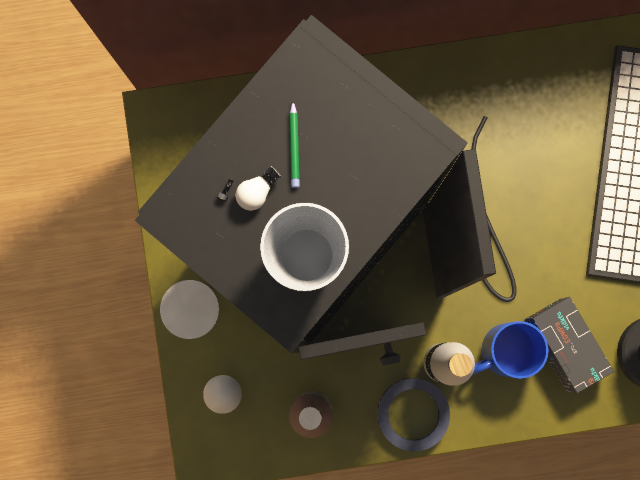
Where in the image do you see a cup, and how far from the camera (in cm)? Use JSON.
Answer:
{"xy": [304, 246], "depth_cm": 117.7}

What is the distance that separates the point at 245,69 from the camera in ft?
6.429

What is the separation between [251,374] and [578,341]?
0.486 m

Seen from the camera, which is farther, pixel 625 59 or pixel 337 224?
pixel 625 59

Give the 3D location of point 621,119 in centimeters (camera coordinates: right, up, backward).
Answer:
(45.9, 18.4, -170.7)

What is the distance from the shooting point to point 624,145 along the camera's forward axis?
1703 mm

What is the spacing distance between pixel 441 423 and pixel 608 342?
0.283 metres

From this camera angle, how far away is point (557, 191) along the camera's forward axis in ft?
5.624

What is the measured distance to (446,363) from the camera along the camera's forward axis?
1.498m

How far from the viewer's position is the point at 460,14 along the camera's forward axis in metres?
1.825

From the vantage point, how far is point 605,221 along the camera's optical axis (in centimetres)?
169.5

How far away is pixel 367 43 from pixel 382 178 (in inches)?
30.53

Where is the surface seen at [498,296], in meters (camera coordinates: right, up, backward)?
(0.270, -0.085, -1.693)

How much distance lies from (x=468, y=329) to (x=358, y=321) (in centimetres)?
16.7

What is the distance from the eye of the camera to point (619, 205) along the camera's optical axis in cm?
169.4

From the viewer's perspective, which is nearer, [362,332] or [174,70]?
[362,332]

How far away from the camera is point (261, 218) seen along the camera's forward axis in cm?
118.4

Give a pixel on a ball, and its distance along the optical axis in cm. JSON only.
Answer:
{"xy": [222, 394], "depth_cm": 163.3}

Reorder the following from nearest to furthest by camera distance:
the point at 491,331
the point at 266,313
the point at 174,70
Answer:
the point at 266,313
the point at 491,331
the point at 174,70
